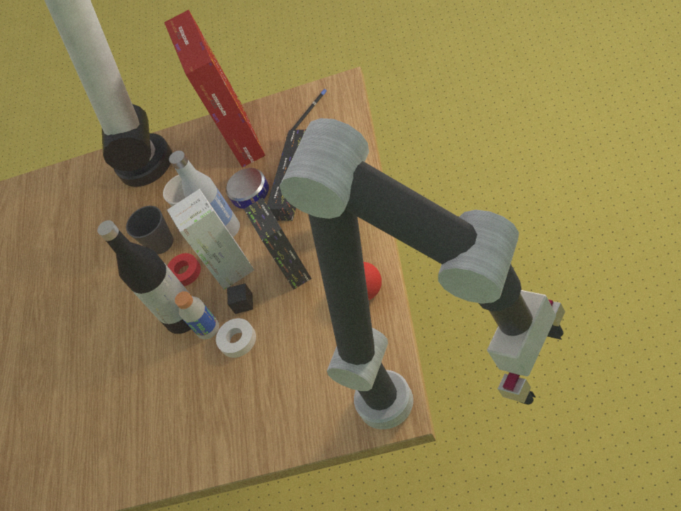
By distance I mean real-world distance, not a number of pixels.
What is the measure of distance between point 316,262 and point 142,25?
2.07 metres

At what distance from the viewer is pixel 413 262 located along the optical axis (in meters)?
2.49

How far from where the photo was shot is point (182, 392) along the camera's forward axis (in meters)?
1.66

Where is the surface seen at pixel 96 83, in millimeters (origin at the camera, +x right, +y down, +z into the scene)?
(-477, -336, 1784)

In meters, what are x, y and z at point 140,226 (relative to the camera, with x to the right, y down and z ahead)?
(-0.409, -0.060, 1.864)

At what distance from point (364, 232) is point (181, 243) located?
39.3 cm

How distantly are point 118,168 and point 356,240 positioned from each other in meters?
1.02

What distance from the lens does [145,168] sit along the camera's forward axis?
1972 millimetres

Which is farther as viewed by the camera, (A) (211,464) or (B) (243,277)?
(B) (243,277)

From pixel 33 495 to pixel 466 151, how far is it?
1.55 metres

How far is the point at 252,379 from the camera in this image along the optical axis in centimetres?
163.4

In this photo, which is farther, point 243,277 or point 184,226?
point 243,277

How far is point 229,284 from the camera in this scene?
5.781ft

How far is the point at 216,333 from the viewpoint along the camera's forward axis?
5.621 ft

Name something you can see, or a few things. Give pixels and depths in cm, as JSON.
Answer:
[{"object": "bottle", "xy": [147, 277], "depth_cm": 159.3}]

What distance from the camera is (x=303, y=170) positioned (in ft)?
3.04

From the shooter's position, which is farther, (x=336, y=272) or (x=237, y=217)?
(x=237, y=217)

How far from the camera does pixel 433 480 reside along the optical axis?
2.13 metres
